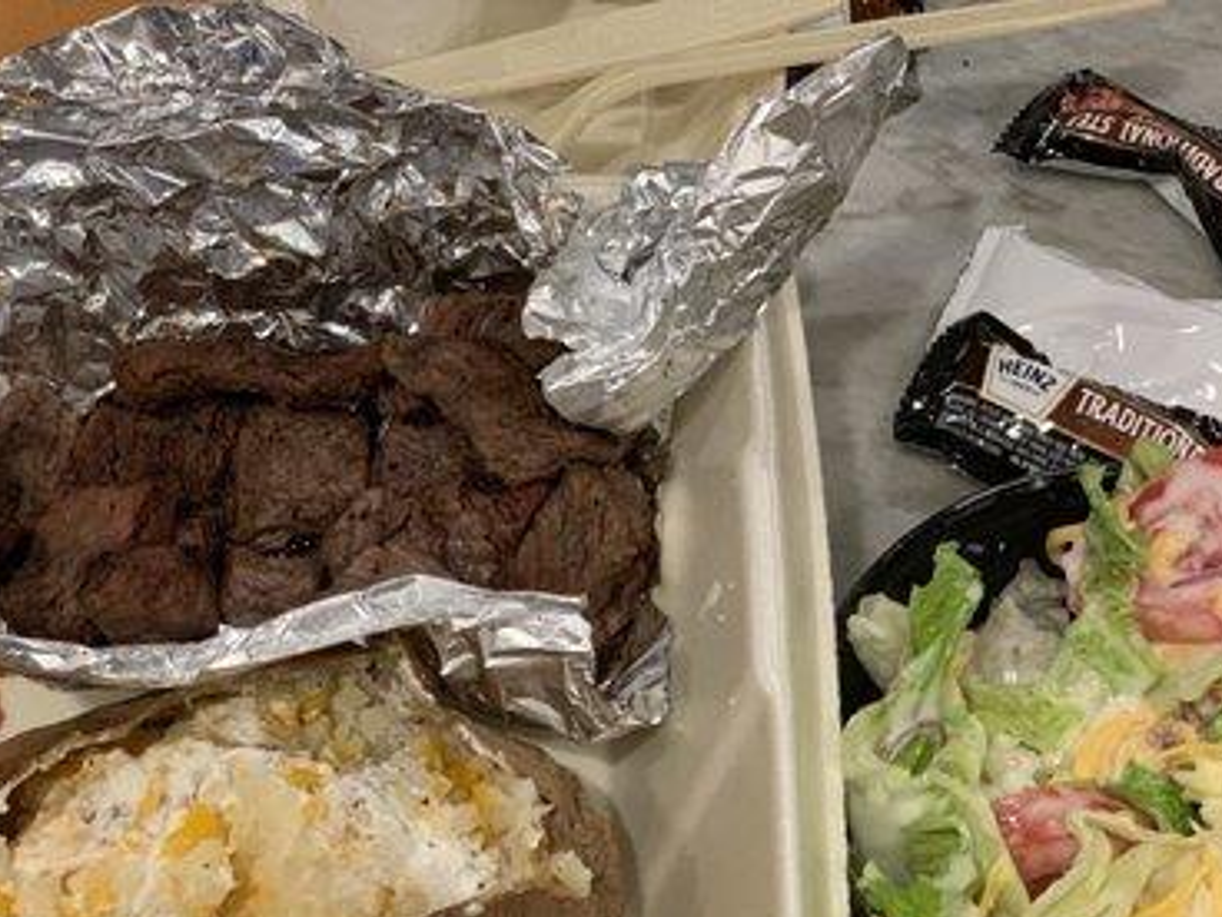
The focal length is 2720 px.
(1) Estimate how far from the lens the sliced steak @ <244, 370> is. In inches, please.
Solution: 19.7 in
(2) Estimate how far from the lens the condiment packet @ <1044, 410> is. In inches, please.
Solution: 21.3 in
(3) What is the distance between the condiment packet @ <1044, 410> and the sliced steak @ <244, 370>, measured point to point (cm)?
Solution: 16.0 cm
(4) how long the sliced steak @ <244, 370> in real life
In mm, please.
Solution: 49 mm
